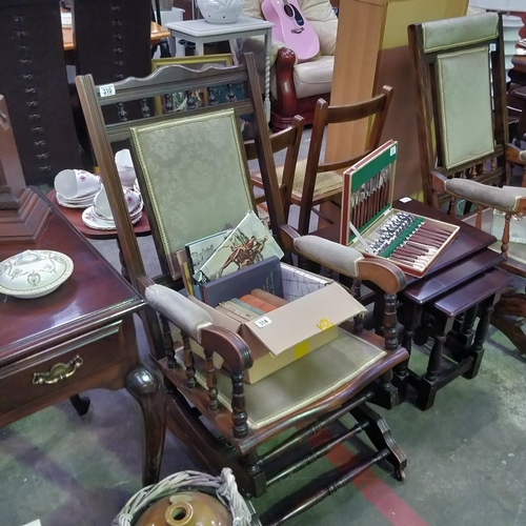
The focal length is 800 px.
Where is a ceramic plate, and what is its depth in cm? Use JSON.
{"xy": [102, 222], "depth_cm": 228.8}
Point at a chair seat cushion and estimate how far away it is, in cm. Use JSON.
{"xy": [301, 380], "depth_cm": 204.4}
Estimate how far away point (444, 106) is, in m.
2.725
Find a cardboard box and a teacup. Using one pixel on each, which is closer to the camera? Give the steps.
Cardboard box: pixel (290, 322), depth ≈ 194.6 cm
Teacup: pixel (106, 208), depth ≈ 230.8 cm
Comparison: 194.6 < 230.8
Answer: cardboard box
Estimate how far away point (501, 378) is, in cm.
267.4
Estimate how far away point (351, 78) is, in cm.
292.7
